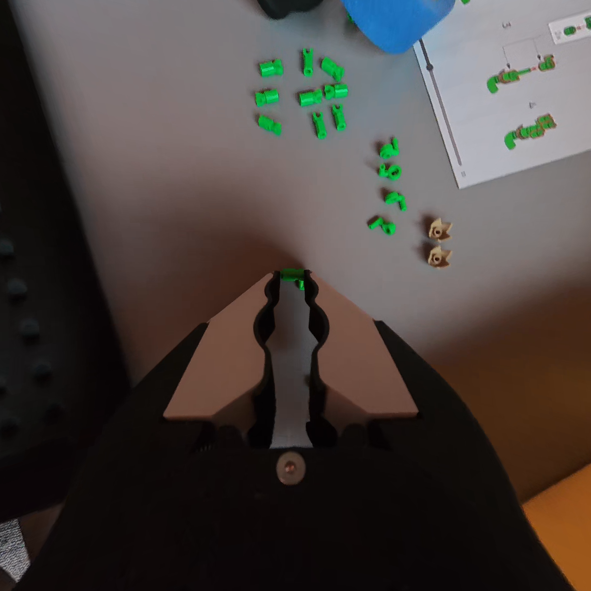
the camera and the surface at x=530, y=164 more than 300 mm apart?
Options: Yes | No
No
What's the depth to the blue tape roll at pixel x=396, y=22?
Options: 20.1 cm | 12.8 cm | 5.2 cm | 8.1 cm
12.8 cm
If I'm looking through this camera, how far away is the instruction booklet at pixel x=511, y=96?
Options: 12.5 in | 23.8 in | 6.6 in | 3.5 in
6.6 in
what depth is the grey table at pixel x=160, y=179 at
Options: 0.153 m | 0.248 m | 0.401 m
0.153 m
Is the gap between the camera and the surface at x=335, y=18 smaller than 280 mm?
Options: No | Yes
Yes
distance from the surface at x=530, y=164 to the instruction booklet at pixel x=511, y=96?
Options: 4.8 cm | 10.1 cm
4.8 cm
